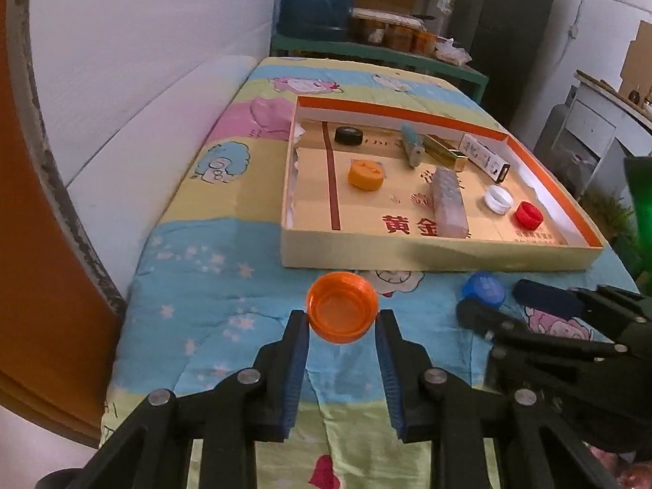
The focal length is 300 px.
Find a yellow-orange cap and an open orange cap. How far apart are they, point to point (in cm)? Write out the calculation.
Yellow-orange cap: at (365, 173), depth ≈ 24.2 cm
Open orange cap: at (342, 306), depth ≈ 12.6 cm
Difference across the image ≈ 8.5 cm
Depth difference = 24.2 − 12.6 = 11.6 cm
Straight-line distance = √(difference across the image² + depth difference²) = √(8.5² + 11.6²) = 14.4 cm
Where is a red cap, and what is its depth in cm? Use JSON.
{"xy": [529, 213], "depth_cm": 26.7}
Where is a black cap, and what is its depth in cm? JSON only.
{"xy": [348, 135], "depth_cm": 29.7}
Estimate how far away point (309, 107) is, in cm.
32.7
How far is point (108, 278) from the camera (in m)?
0.136
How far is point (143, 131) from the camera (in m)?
0.164
